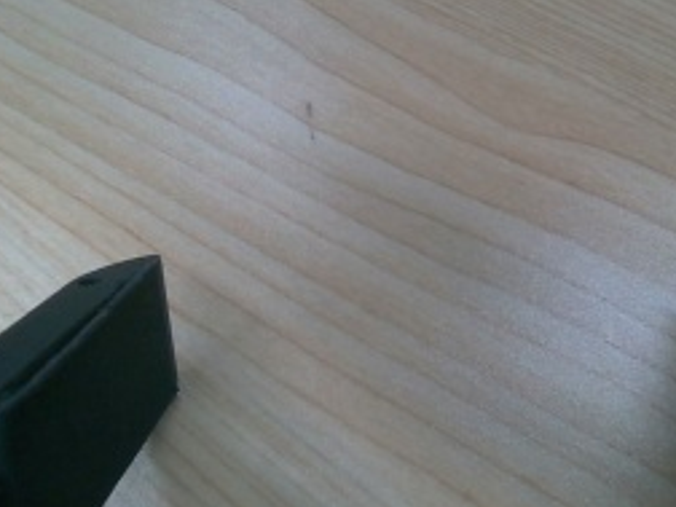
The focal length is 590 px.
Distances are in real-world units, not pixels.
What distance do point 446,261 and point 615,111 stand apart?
0.050m

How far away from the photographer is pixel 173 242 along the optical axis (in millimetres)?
111

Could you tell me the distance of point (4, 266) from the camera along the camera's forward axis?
4.44 inches

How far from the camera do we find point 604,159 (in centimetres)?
11.0

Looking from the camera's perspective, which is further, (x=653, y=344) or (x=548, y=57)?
(x=548, y=57)

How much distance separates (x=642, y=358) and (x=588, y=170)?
0.037 m

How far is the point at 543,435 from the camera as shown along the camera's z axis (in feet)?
0.295

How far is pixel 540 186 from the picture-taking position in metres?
0.109

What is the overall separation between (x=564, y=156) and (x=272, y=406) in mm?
72

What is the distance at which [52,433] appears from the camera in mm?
60

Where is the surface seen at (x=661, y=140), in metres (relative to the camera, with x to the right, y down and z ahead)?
(0.065, -0.023, 0.110)

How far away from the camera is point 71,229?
0.377 ft

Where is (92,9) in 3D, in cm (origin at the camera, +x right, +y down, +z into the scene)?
(-5.7, -5.7, 14.0)

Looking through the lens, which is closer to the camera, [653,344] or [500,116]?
[653,344]

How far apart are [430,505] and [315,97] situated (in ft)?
0.265

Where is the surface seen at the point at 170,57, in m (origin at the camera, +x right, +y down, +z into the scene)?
(-0.036, -0.043, 0.131)

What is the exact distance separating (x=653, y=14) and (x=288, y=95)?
8.5cm

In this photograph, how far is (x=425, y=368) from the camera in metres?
0.097

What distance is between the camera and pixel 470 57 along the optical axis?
123 millimetres

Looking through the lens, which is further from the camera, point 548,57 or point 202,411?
point 548,57

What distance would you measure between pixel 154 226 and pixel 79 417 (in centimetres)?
5.4
